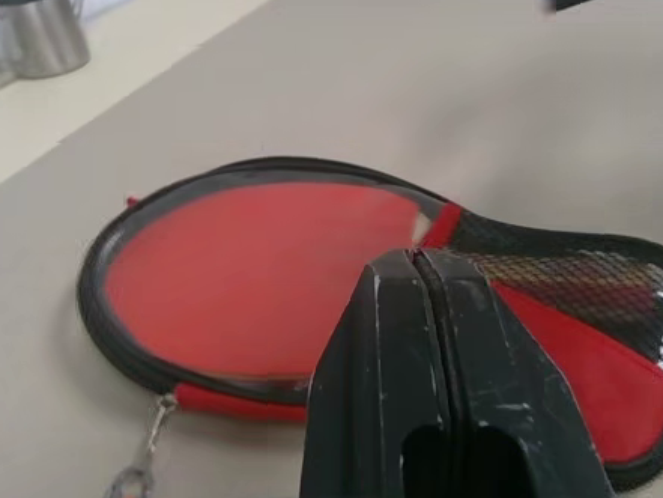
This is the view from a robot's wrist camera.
depth check: the surface at (154, 420) beyond the surface at (152, 236)? Yes or no?
no
How far does the surface at (184, 322) lie from the point of view of this shot?
26.2 cm
distance camera the surface at (657, 333)
22.0 cm
Identify the one closer to the camera: the surface at (33, 62) or the surface at (360, 217).
the surface at (360, 217)
Find the distance between the surface at (148, 238) and the camera.
31.6 cm
Tell me the distance between the surface at (152, 236) and the surface at (33, 62).
35.3 cm
How far is the surface at (360, 217) located from the surface at (184, 322)?
10.7 cm
Estimate, in the real 3D scene, the distance from the surface at (657, 333) to the surface at (148, 238).
24.3 cm
